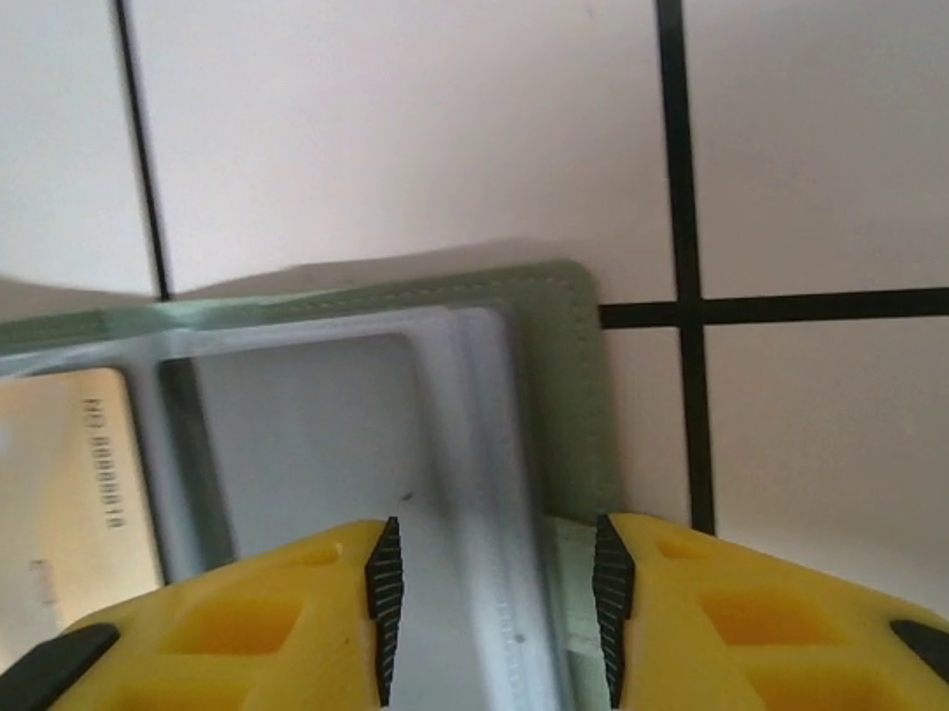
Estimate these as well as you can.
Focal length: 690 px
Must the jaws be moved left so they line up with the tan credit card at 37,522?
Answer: yes
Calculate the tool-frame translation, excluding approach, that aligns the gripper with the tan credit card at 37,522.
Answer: 0.087 m to the left, then 0.024 m down
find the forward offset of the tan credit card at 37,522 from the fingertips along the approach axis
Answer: 0.029 m
